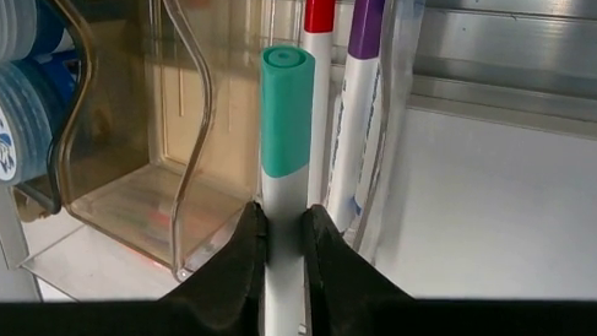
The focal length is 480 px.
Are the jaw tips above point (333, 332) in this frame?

Yes

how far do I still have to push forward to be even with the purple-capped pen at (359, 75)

2.6 inches

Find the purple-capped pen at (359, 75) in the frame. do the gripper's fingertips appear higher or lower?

Lower

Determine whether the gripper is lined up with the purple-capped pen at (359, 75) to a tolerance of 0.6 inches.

No

